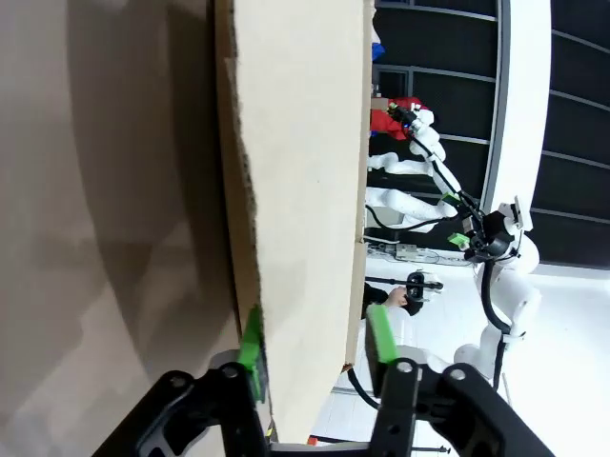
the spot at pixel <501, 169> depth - 161.1 inches.
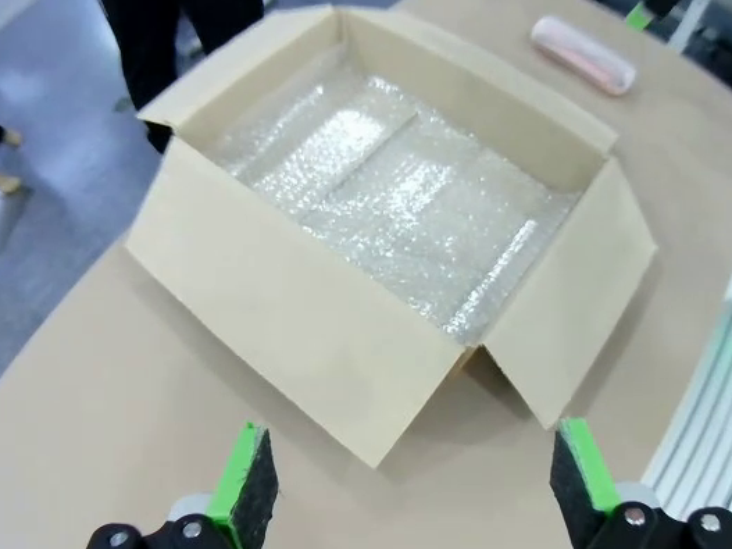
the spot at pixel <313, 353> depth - 16.3 inches.
